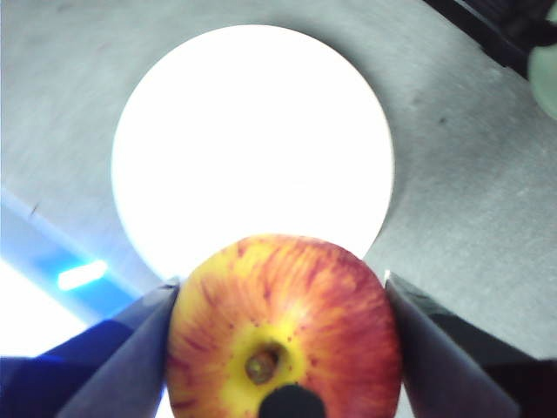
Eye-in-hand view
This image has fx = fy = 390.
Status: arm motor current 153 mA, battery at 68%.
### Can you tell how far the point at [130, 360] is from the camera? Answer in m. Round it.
0.09

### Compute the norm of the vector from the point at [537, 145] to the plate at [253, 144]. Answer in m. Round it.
0.21

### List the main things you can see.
An apple, a white disc, a grey surface, gripper fingers

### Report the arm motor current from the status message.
The arm motor current is 153 mA.

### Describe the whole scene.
A red and yellow apple is close to the camera, between the dark fingers of a gripper. Behind it, a plain white disc like a plate lies on a mottled grey surface. A bright blue-white glare fills the left side, and part of a pale green object shows at the right edge.

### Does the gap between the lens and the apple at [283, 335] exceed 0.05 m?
yep

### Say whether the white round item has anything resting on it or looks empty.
It looks empty, with its visible surface plain white.

